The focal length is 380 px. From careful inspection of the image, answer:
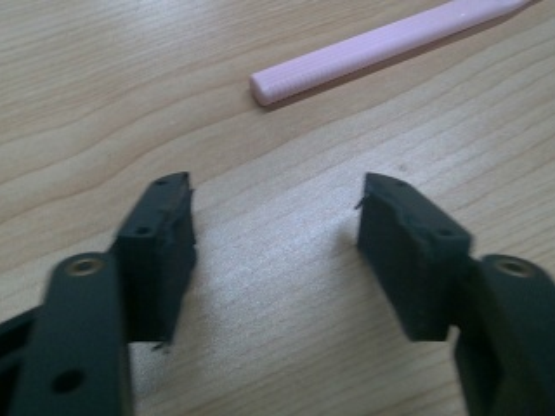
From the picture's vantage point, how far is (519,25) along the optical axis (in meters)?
0.161

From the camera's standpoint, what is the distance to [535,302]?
0.064 m

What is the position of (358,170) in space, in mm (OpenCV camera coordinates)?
(27, -12, 128)

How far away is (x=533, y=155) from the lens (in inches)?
5.32

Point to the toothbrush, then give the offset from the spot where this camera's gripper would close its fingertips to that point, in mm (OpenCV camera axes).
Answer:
(372, 47), offset (32, -62, 30)

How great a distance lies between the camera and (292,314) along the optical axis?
0.108 metres

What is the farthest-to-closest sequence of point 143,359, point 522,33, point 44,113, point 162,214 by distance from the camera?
point 522,33
point 44,113
point 143,359
point 162,214

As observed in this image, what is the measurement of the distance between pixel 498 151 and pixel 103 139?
137 millimetres

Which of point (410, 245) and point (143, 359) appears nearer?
point (410, 245)

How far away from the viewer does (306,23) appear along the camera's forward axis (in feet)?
0.505

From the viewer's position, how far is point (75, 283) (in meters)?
0.064

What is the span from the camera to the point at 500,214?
4.93 inches

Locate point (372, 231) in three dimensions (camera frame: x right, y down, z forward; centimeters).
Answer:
(2.3, 0.6, 9.6)

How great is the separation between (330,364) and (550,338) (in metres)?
0.058

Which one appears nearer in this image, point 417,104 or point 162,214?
point 162,214

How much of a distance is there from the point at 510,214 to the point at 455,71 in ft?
0.195

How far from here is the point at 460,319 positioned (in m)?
0.077
